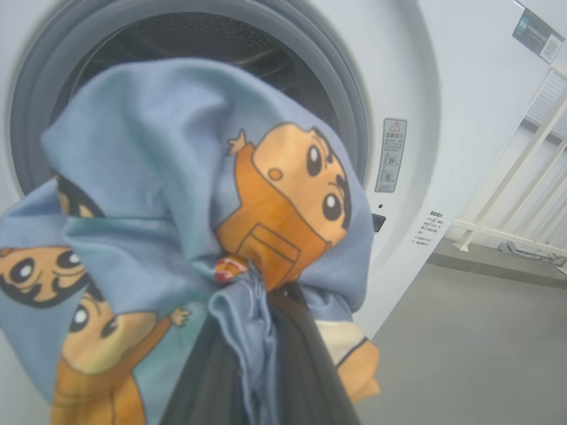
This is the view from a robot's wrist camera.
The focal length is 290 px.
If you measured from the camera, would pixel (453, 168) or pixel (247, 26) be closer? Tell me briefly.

Of the two, pixel (453, 168) and pixel (247, 26), the one nearest the camera is pixel (247, 26).

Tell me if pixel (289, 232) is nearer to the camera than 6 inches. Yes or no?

Yes

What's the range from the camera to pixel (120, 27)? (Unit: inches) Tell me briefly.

Pixel (120, 27) has a depth from the camera of 8.2 inches.

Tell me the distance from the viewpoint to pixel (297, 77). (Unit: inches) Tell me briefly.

From where the picture was taken, pixel (297, 77) is about 10.4 inches away.

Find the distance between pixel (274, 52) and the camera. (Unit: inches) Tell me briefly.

Pixel (274, 52) has a depth from the camera of 9.8 inches.

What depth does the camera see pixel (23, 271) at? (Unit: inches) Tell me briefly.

Pixel (23, 271) has a depth from the camera of 3.2 inches.

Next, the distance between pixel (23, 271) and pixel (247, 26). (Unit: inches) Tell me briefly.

The Euclidean distance from pixel (23, 271) to pixel (247, 26) measures 9.1 inches.

